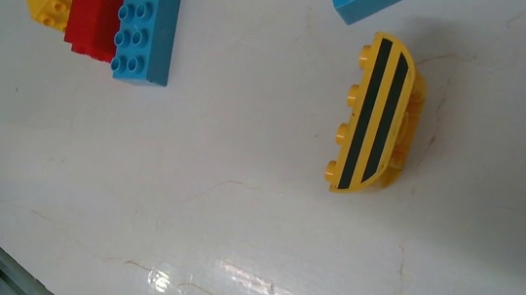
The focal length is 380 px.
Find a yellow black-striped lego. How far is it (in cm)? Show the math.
Pixel: (375, 140)
Edge pixels: (359, 189), (402, 44)
Span in pixels = sqrt((402 - 359)^2 + (189 - 44)^2) = 151 px
True span ≈ 5.5 cm
Depth = focal length * true span / span in pixels = 380 * 5.5 / 151 = 13.8 cm
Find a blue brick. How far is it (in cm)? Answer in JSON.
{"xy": [150, 9], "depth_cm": 22.8}
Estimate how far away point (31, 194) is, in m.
0.337
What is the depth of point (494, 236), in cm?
14.7
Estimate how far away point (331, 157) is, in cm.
18.5
